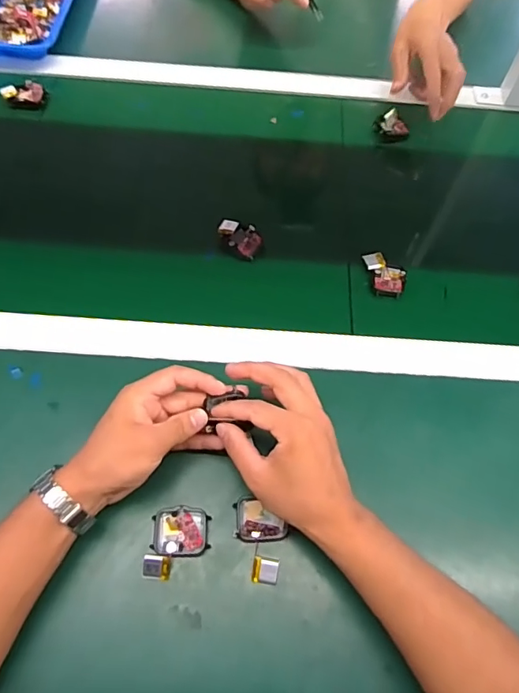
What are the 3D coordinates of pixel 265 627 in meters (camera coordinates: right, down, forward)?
(0.005, 0.222, 0.390)

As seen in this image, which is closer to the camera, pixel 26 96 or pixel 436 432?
pixel 436 432

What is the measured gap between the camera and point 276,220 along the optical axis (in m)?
1.156

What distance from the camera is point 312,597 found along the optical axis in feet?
1.313

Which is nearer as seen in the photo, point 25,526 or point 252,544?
point 25,526

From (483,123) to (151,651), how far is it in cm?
80.5

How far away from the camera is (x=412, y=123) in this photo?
0.794 metres

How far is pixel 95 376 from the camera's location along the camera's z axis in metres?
0.477

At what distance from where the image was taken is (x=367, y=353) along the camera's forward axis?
1.631 ft

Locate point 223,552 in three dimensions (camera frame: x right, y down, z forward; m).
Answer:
(-0.030, 0.173, 0.412)

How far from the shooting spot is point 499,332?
54.0 cm

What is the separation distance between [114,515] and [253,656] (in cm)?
15.6

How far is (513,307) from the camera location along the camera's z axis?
21.55 inches

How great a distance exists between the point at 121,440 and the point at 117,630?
0.483 feet

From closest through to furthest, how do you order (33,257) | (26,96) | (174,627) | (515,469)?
(174,627), (515,469), (33,257), (26,96)

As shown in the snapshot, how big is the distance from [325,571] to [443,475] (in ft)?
0.460

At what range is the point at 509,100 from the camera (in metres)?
0.689

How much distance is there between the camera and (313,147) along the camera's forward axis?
1.089 metres

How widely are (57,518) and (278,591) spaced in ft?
0.605

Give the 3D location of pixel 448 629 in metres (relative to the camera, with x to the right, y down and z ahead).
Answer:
(0.129, 0.192, 0.335)

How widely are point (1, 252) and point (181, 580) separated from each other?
1.261 feet

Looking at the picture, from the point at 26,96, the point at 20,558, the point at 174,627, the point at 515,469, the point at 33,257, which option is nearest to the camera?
the point at 20,558
